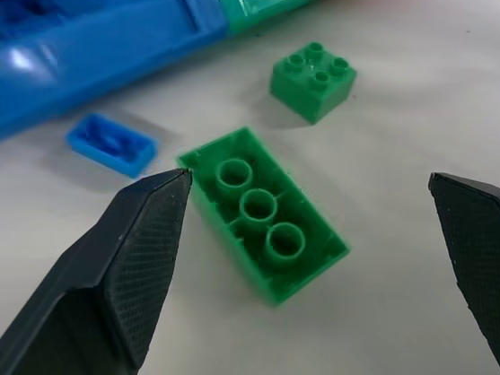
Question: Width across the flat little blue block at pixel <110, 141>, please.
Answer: 1.8 cm

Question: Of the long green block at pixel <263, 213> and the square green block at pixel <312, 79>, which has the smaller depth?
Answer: the long green block

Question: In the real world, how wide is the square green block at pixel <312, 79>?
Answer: 3.8 cm

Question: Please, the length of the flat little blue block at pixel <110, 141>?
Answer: 3.4 cm

